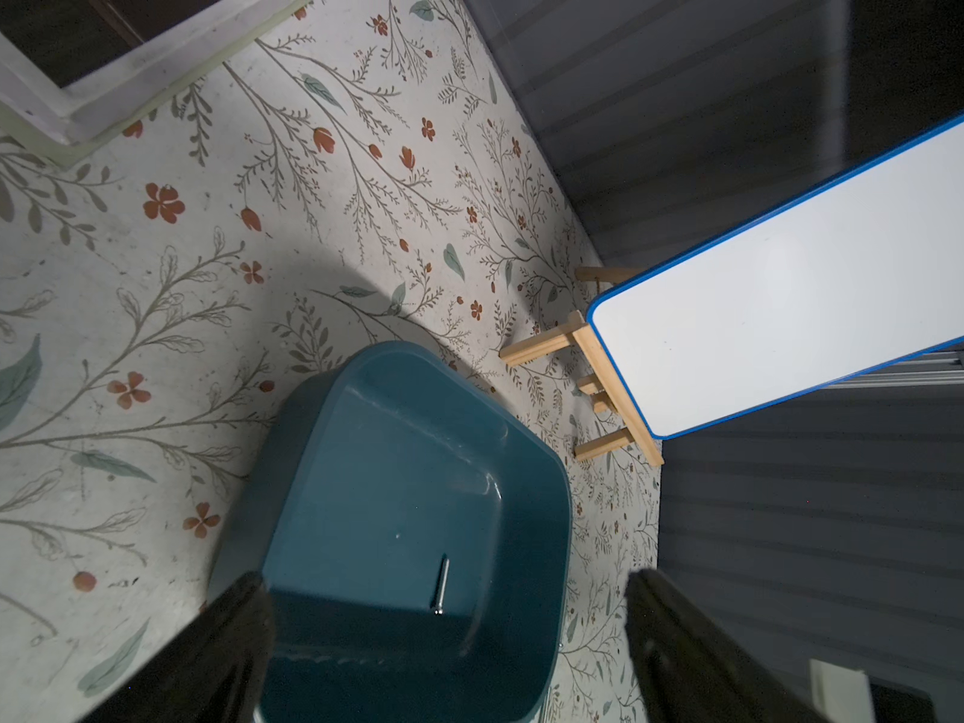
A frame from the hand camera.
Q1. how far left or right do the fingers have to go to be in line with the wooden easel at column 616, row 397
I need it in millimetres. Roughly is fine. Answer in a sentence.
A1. The lateral move that lines the hand up with the wooden easel at column 616, row 397 is 156 mm right.

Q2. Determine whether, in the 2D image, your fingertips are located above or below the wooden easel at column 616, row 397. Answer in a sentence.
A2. The fingertips appear below the wooden easel at column 616, row 397 in the 2D image.

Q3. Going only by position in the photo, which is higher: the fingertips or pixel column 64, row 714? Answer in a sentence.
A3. The fingertips are higher in the photo.

